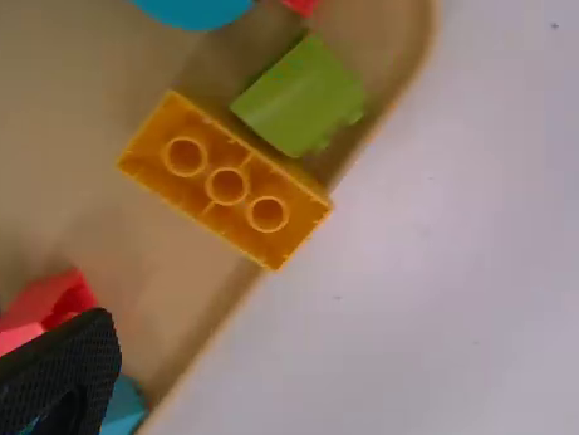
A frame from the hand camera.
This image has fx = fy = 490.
Centering the tool tip on the tray at (42, 126) calls for a sideways translation of 10.9 cm to the left.
